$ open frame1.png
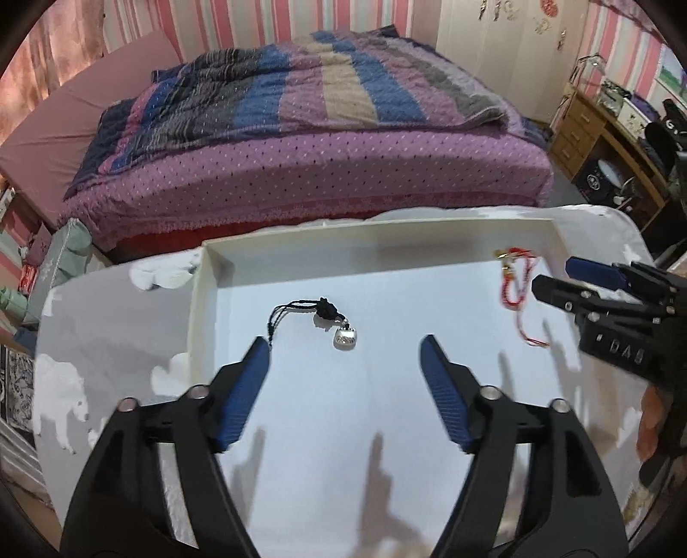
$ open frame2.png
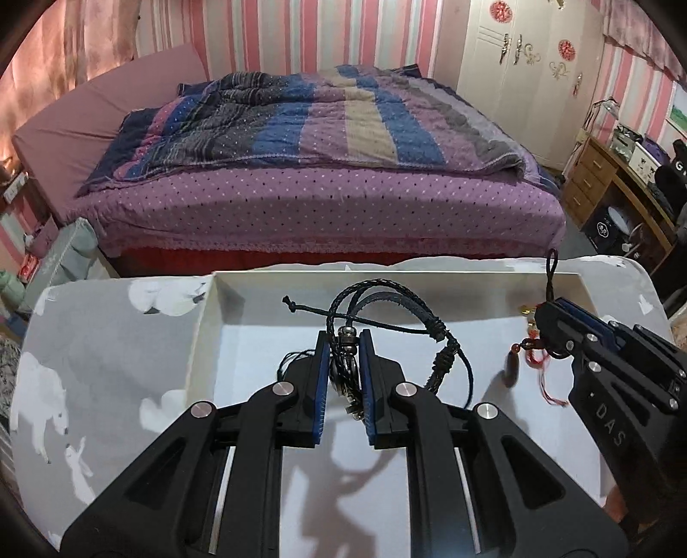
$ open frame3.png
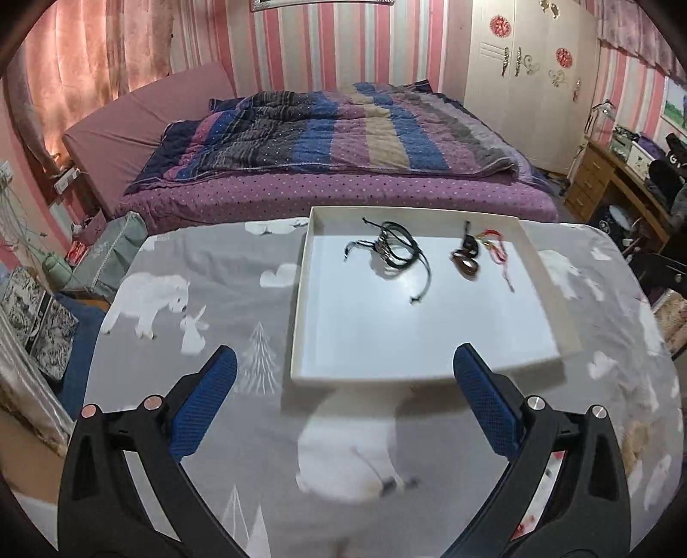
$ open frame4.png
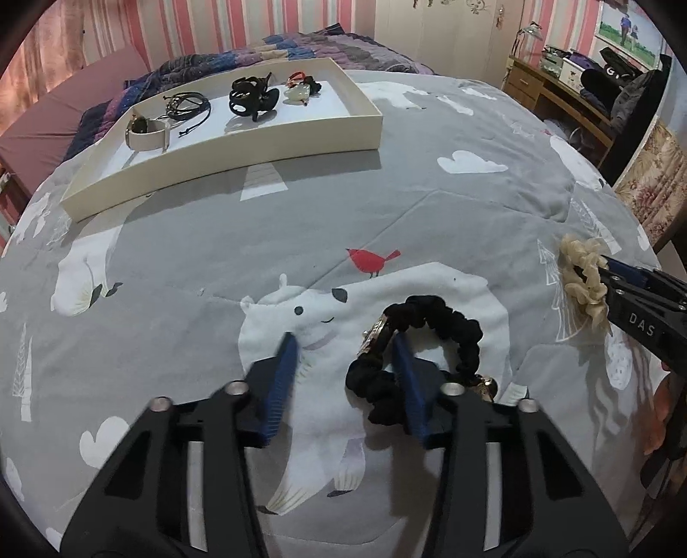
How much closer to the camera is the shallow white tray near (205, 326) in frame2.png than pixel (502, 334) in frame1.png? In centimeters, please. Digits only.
3.6
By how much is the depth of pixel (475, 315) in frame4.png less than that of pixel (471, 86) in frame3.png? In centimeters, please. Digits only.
149.1
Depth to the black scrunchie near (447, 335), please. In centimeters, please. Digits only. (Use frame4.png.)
12.4
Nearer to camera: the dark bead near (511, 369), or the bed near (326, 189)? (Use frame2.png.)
dark bead
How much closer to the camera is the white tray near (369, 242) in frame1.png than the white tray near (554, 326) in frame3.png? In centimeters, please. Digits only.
6.0
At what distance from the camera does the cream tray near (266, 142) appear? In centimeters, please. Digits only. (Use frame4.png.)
18.3
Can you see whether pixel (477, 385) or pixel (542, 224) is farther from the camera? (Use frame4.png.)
pixel (542, 224)
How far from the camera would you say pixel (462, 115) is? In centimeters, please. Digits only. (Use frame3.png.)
150.7
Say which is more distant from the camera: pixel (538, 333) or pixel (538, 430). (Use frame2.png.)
pixel (538, 333)
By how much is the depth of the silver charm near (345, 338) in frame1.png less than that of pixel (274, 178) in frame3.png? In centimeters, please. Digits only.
81.1
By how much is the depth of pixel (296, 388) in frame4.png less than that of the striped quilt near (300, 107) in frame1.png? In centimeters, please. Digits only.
64.9
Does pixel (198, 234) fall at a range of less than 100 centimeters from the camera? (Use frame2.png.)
Yes.
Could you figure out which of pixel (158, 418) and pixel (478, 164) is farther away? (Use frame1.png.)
pixel (478, 164)
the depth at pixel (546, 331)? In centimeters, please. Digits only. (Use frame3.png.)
26.5
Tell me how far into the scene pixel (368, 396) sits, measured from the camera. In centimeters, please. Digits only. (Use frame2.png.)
7.5
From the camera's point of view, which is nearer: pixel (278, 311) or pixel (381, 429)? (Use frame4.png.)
pixel (381, 429)
